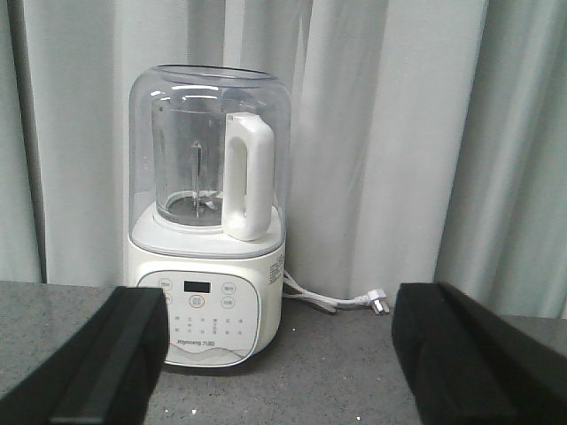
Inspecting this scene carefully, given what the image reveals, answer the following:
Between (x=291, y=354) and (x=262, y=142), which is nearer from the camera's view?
(x=262, y=142)

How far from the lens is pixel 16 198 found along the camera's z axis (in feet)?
2.216

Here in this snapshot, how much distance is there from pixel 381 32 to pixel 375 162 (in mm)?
187

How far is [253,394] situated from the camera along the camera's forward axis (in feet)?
1.741

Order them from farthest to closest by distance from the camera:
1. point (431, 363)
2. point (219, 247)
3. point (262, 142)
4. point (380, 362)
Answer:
point (380, 362) > point (219, 247) > point (262, 142) > point (431, 363)

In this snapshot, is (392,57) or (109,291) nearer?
(392,57)

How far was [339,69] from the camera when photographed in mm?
616

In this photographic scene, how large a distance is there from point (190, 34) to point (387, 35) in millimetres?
275

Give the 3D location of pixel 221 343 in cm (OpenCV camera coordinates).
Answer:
(-7.4, 17.4, 52.9)

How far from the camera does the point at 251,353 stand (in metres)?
0.537

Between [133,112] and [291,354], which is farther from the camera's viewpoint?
[291,354]

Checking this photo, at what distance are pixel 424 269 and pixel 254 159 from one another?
37.1 centimetres

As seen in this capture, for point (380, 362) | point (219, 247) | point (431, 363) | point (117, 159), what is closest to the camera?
point (431, 363)

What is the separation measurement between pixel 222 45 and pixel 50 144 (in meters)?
0.287

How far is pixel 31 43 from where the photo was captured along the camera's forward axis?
23.14 inches

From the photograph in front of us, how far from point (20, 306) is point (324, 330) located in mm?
453

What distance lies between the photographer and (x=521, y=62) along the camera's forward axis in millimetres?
622

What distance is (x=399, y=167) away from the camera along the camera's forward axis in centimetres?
66.9

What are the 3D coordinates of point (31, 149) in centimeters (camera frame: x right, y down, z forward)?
(-37.9, -7.4, 66.7)

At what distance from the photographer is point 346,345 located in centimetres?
62.6

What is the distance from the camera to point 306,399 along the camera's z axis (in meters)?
0.529

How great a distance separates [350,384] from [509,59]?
497 millimetres

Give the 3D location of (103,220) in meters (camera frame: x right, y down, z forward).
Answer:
(-0.284, 0.034, 0.697)
